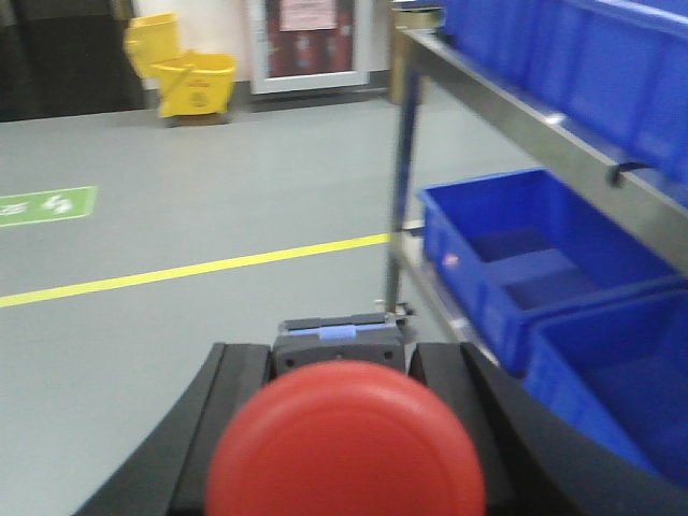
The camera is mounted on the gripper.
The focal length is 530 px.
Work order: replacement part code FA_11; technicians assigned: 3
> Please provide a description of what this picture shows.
A dark gripper holds a rounded red object above a grey floor marked with a yellow line, with blue bins on and beneath a metal rack to the right and a yellow mop bucket in the background.
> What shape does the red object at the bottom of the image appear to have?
The red object appears rounded.
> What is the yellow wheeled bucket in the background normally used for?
Mopping floors
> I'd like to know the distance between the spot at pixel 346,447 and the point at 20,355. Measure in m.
1.79
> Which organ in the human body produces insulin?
The pancreas
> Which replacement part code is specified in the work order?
The specified replacement part code is FA_11.
